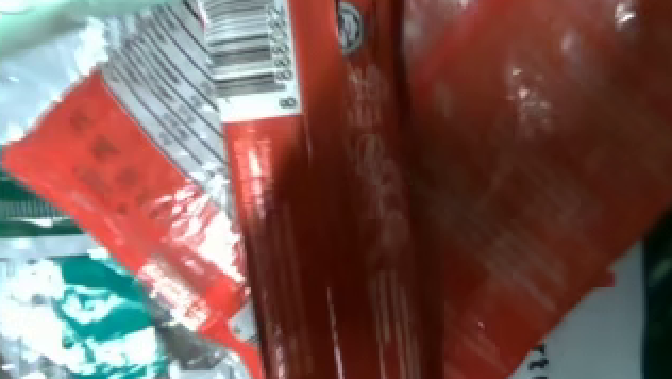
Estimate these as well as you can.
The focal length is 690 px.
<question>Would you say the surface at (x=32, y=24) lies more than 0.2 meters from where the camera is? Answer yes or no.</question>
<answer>no</answer>
